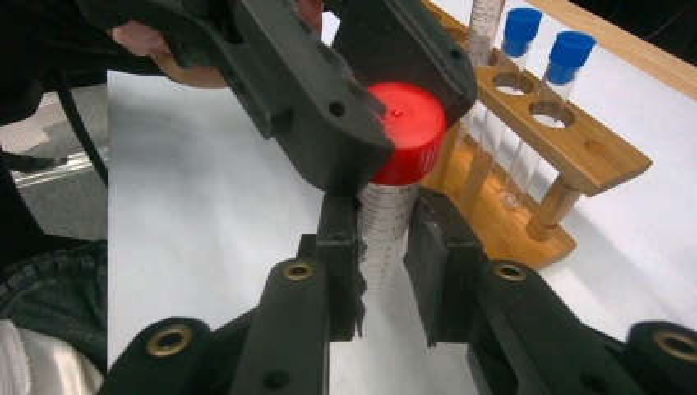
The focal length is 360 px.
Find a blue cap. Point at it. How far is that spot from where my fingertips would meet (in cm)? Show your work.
Where the fingertips would meet: at (376, 217), depth ≈ 11.2 cm
Blue cap: at (523, 20), depth ≈ 17.4 cm
Ahead = object depth - fingertip depth = 17.4 - 11.2 = 6.2 cm
Right of the fingertips ≈ 7.7 cm
Down from the fingertips ≈ -9.3 cm
Distance = √(ahead² + right² + down²) = √(6.2² + 7.7² + (-9.3)²) = 13.6 cm
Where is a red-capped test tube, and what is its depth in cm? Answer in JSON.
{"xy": [424, 129], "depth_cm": 6.8}
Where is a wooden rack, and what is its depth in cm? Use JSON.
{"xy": [595, 160], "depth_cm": 16.2}
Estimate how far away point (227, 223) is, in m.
0.247
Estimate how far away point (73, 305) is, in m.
0.260
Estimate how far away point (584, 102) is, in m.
0.328
